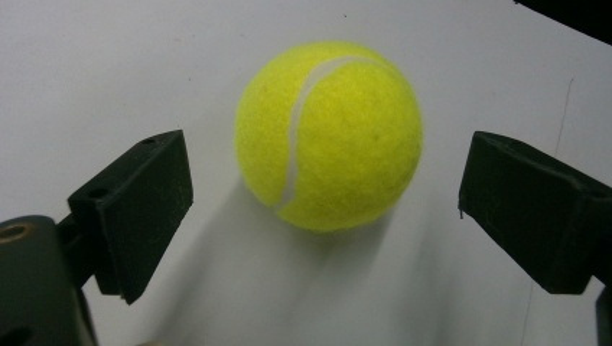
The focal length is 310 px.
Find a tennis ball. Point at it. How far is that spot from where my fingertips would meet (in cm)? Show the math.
Where the fingertips would meet: at (319, 159), depth ≈ 10.8 cm
Tennis ball: at (328, 140), depth ≈ 8.4 cm
Ahead = object depth − fingertip depth = 8.4 − 10.8 = -2.4 cm
Right of the fingertips ≈ 0.1 cm
Down from the fingertips ≈ -0.4 cm
Total distance = √(ahead² + right² + down²) = √((-2.4)² + 0.1² + (-0.4)²) = 2.4 cm
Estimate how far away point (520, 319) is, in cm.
13.0
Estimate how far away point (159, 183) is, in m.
0.08
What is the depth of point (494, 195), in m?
0.08
